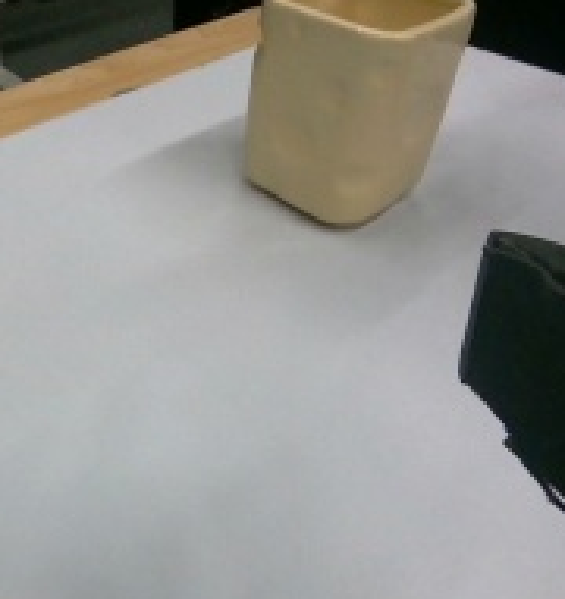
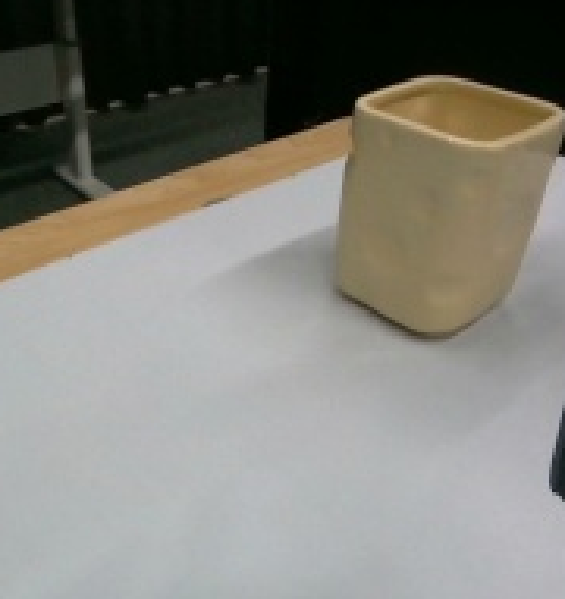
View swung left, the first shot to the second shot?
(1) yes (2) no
1
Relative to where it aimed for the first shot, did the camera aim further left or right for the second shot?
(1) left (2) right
1
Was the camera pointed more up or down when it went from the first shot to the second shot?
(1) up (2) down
1
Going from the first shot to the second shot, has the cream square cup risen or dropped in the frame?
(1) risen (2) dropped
2
